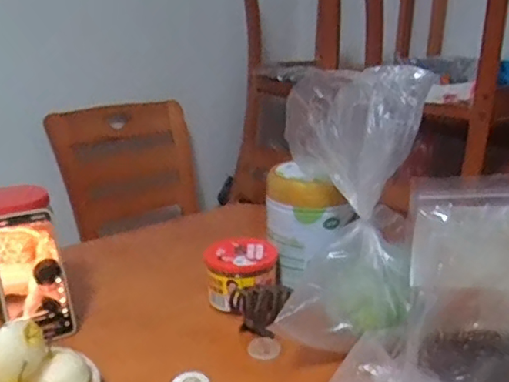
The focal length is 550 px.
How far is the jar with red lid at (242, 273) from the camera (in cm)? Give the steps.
Edge pixels: (233, 237), (233, 312)
Physical span: about 10.8 cm
Span in pixels = 312 - 237 = 75 px
Depth = focal length * physical span / span in pixels = 550 * 10.8 / 75 = 79.2 cm
